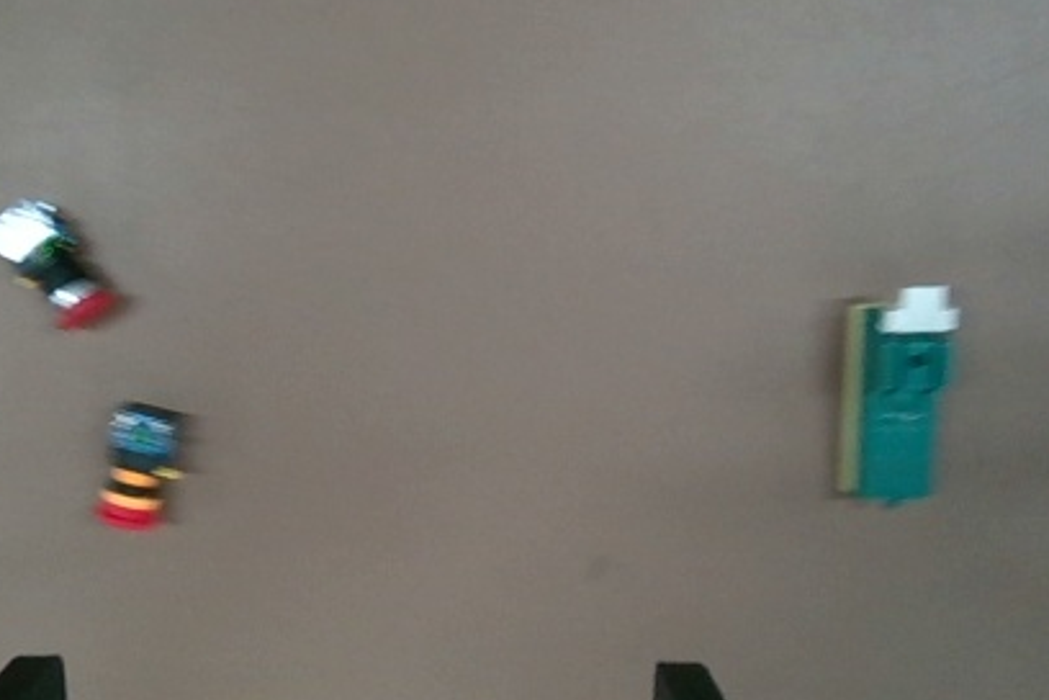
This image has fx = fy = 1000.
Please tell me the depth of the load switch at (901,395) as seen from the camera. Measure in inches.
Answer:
23.7 in
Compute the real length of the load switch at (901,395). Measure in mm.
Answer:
135 mm
